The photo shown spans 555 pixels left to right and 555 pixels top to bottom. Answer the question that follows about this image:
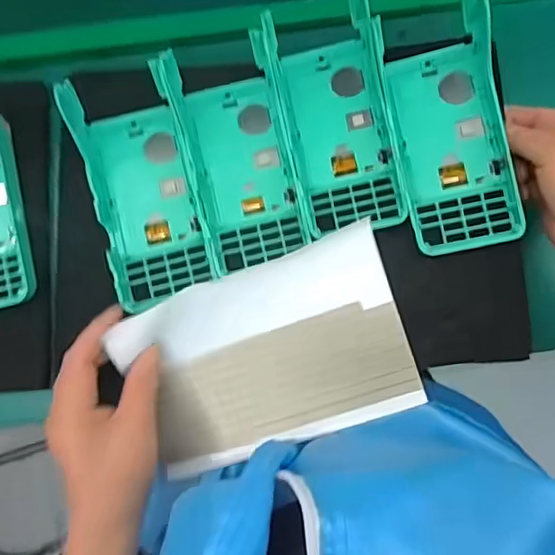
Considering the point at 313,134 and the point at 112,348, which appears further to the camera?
the point at 313,134

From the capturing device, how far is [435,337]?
0.367 m

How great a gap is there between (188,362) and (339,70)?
9.99 inches

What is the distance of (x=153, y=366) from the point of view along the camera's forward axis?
0.357m

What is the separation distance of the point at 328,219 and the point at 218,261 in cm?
8.9

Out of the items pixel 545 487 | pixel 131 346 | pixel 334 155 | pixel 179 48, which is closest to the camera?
pixel 545 487

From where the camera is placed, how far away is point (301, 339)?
1.275ft

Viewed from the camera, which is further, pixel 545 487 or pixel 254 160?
pixel 254 160

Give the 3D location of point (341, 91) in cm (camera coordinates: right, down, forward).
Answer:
(5.0, -14.6, 40.3)

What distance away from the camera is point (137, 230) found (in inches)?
15.76

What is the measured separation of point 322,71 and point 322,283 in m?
0.170

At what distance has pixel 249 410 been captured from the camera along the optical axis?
1.280 ft

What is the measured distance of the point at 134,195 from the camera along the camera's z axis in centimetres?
40.2

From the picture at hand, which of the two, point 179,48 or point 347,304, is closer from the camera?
point 347,304

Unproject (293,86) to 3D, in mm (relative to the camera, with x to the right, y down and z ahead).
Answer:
(12, -151, 406)

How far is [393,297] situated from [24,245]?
0.906ft

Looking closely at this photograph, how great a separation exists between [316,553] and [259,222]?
260 millimetres

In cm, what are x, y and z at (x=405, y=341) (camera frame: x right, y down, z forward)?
(9.2, 4.6, 37.4)

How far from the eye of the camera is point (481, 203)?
0.371m

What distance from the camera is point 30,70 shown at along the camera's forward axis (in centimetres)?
40.5

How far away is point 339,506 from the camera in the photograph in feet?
0.666

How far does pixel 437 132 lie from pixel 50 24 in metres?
0.326

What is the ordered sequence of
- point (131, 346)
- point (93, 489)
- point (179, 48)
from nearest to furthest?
1. point (93, 489)
2. point (131, 346)
3. point (179, 48)
